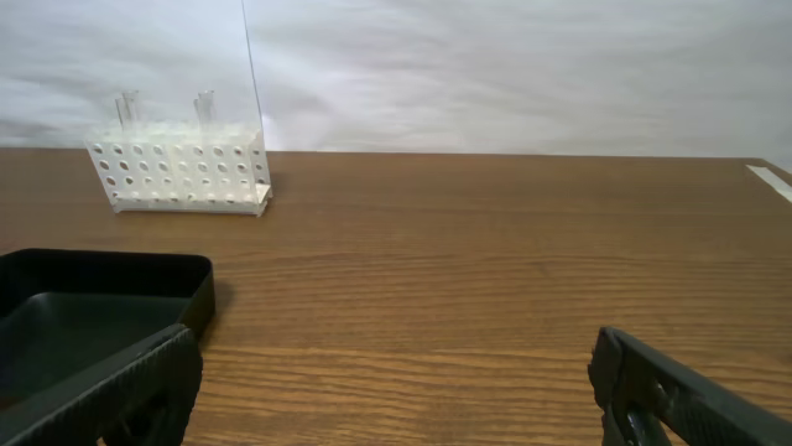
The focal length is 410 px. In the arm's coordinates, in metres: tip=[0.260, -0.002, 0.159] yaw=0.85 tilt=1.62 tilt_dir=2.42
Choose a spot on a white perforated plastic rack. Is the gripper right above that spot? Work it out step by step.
White perforated plastic rack: at (175, 166)
Going straight down, the gripper lands: below the image
Gap right in the image ≈ -0.264 m
Gap up in the image ≈ 0.327 m
Image right, in the arm's axes = (cos(yaw), sin(yaw)) = (cos(0.85), sin(0.85)) = (0.660, 0.751)
Image up, in the arm's axes = (-sin(yaw), cos(yaw)) = (-0.751, 0.660)
Move = gap right × image right + gap up × image up = -0.264 × (0.660, 0.751) + 0.327 × (-0.751, 0.660) = (-0.420, 0.018) m
New position = tip + move = (0.260, -0.002) + (-0.420, 0.018) = (-0.160, 0.016) m
Distance to move = √((-0.420)² + 0.018²) = 0.420 m
Lined up (within 0.02 m)? 0.420 ≥ 0.02, so no
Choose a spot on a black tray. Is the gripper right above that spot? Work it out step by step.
Black tray: at (89, 301)
Going straight down, the gripper lands: below the image
Gap right in the image ≈ -0.274 m
Gap up in the image ≈ 0.174 m
Image right, in the arm's axes = (cos(yaw), sin(yaw)) = (cos(0.85), sin(0.85)) = (0.660, 0.751)
Image up, in the arm's axes = (-sin(yaw), cos(yaw)) = (-0.751, 0.660)
Move = gap right × image right + gap up × image up = -0.274 × (0.660, 0.751) + 0.174 × (-0.751, 0.660) = (-0.312, -0.091) m
New position = tip + move = (0.260, -0.002) + (-0.312, -0.091) = (-0.052, -0.093) m
Distance to move = √((-0.312)² + (-0.091)²) = 0.325 m
Lined up (within 0.02 m)? 0.325 ≥ 0.02, so no
